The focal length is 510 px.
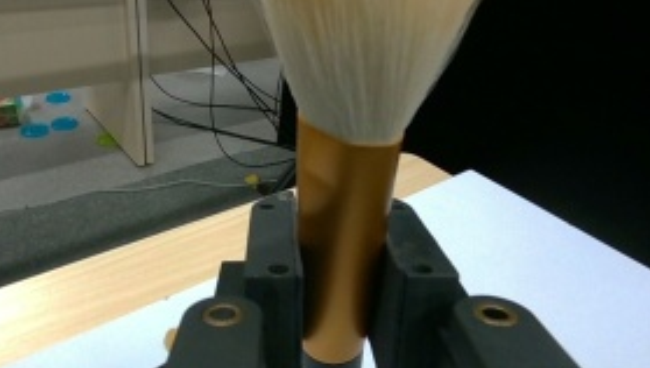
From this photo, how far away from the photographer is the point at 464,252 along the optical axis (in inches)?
18.95

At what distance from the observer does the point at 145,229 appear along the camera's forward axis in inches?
56.00

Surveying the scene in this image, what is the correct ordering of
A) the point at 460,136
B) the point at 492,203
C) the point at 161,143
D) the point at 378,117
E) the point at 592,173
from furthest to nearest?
the point at 161,143 > the point at 460,136 > the point at 592,173 > the point at 492,203 > the point at 378,117

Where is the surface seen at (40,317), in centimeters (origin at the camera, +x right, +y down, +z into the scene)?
(-21.6, 10.2, 36.5)

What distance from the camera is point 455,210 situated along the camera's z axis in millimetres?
539

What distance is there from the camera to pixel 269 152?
6.212ft

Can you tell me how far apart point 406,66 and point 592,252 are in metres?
0.511

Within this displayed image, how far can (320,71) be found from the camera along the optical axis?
0.237ft

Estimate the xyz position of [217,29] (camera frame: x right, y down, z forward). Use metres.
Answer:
(-0.345, -0.496, 1.613)

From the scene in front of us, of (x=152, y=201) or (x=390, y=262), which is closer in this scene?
(x=390, y=262)

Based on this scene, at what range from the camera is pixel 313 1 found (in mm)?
67

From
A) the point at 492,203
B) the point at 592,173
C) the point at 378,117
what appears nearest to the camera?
the point at 378,117

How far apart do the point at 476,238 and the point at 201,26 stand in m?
1.308

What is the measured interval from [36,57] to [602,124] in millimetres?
1340

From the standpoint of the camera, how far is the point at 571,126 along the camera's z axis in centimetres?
101.0

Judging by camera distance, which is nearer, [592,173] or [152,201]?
[592,173]

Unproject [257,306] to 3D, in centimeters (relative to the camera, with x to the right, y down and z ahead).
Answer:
(-1.0, 1.8, 7.2)

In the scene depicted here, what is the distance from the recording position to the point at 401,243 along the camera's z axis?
8.9cm

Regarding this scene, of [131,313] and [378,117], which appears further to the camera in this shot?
[131,313]

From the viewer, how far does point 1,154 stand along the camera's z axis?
1.625 metres

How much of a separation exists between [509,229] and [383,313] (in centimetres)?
46.9

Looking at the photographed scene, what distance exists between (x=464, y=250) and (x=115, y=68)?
4.279 feet

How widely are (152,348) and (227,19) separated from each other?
144.7cm
